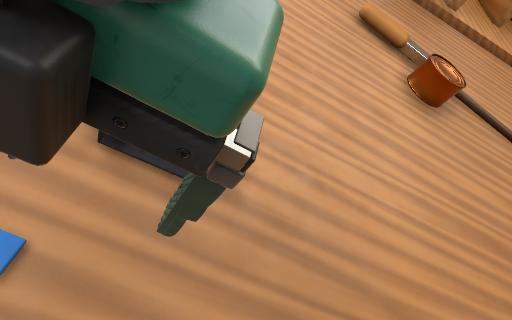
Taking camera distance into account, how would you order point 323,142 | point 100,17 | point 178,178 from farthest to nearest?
point 323,142 > point 178,178 > point 100,17

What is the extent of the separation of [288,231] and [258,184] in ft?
0.191

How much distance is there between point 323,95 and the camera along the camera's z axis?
0.490m

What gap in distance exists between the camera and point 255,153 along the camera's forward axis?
115mm

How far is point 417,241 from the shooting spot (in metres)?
0.403

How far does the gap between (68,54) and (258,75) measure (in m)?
0.041

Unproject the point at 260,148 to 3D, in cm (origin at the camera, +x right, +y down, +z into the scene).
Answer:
(0.5, -1.3, 37.1)

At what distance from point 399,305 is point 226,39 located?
0.355 meters

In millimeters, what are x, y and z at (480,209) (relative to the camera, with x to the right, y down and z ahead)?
(361, 80, 511)

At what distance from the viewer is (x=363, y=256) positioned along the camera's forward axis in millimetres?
351

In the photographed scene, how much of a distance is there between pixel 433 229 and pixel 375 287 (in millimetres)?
154

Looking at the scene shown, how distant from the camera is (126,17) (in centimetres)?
6.9

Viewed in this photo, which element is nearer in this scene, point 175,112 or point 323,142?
point 175,112

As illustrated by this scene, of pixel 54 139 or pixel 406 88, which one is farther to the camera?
pixel 406 88

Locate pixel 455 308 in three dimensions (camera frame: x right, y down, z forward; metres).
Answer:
(0.232, 0.172, 0.369)

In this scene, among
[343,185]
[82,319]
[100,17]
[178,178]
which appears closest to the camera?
[100,17]

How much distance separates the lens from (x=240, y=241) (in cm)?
29.5

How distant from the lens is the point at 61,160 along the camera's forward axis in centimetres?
26.4

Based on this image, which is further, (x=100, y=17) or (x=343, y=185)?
(x=343, y=185)

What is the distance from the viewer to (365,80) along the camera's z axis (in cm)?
57.8

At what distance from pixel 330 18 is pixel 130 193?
22.33 inches

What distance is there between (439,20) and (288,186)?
39.23 inches

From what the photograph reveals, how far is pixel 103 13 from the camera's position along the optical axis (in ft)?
0.226
